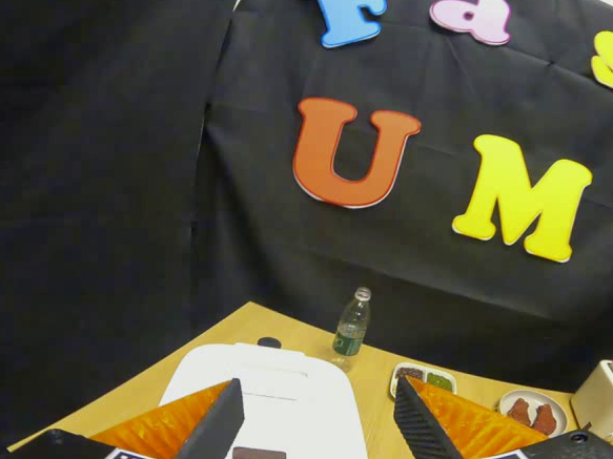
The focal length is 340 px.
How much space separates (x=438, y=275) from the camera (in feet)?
2.574

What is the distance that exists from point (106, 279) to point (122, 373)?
0.359 m

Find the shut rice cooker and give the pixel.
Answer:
[281, 442]

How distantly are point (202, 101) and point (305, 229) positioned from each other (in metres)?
0.497

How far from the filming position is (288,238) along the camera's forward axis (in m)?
0.907

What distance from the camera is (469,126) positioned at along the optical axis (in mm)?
716

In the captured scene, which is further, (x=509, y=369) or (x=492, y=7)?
(x=509, y=369)

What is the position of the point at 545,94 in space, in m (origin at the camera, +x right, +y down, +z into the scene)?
(0.590, -0.399, 0.621)

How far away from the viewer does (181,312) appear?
98.1 cm

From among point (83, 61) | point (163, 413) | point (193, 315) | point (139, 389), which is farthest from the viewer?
point (193, 315)

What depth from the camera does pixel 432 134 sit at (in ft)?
2.463

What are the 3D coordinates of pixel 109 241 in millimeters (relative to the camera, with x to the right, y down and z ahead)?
(-489, 28, 731)

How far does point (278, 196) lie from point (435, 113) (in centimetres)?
47.8

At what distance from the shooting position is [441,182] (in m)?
0.764

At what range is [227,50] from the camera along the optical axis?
0.827m

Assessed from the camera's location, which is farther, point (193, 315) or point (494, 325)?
point (193, 315)

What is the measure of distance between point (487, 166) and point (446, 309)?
16.69 inches

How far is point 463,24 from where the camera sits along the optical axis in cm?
64.3
